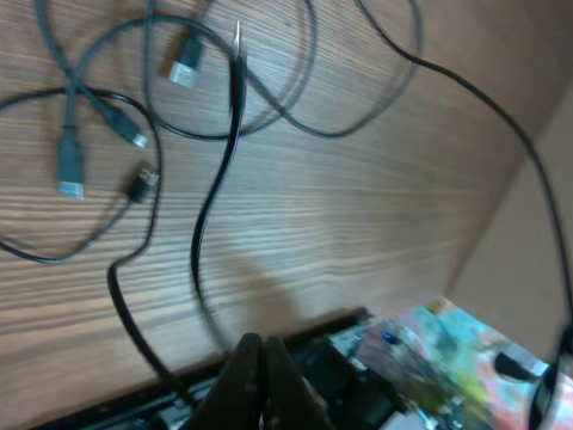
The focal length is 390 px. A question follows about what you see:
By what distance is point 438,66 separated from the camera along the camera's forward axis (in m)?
0.445

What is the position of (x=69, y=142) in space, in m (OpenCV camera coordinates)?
(-0.129, -0.043, 0.224)

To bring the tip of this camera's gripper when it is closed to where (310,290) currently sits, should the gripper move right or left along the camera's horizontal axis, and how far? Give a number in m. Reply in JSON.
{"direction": "right", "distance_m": 0.037}

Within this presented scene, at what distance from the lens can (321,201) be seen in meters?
0.430

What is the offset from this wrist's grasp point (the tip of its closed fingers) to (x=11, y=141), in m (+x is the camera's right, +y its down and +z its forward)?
(-0.150, -0.075, 0.114)

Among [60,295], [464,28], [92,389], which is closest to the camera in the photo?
[60,295]

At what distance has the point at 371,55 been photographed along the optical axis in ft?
1.201

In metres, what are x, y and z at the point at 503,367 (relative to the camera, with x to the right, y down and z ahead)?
(0.728, 0.513, 1.328)

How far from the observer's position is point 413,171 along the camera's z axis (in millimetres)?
532

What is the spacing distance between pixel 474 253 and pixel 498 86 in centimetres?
45.8

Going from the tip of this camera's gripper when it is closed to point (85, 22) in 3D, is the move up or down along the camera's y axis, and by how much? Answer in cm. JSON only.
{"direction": "up", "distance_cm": 14.0}

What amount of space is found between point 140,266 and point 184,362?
15.7 centimetres

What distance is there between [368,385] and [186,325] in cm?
25.3

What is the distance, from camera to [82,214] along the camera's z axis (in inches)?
10.15

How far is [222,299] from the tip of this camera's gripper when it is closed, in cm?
31.7

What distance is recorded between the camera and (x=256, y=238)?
1.271ft

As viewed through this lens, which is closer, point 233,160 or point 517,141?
point 233,160

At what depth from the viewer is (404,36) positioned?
383mm

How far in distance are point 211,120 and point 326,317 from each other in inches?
15.33

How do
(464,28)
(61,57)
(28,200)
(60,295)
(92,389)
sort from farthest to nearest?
(464,28) > (92,389) > (60,295) > (28,200) > (61,57)

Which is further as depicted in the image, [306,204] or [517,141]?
[517,141]

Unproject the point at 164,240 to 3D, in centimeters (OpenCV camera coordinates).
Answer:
(-10.1, 2.1, 31.4)

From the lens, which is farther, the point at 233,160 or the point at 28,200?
the point at 233,160

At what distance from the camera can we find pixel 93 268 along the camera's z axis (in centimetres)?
28.3

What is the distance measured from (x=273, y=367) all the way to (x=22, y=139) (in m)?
0.216

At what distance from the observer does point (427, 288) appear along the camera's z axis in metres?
0.830

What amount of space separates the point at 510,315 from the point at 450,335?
170.7 cm
